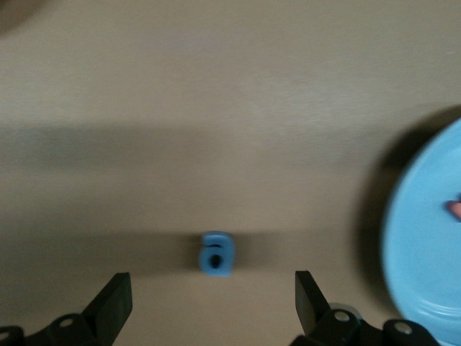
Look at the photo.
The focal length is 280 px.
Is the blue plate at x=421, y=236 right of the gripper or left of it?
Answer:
right
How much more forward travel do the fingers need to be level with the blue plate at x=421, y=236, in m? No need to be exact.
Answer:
0.06 metres
